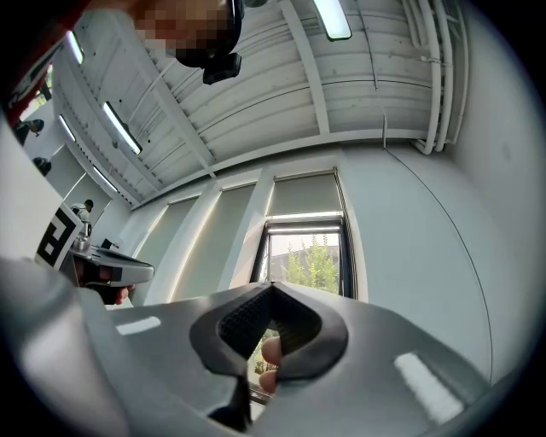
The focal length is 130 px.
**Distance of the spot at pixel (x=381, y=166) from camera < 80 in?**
Yep

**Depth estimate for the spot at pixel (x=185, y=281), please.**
Close to 44.7 in.

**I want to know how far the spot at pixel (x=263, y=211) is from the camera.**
I'd estimate 49.2 in.

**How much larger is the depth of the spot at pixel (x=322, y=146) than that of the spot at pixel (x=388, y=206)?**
by 28.4 in

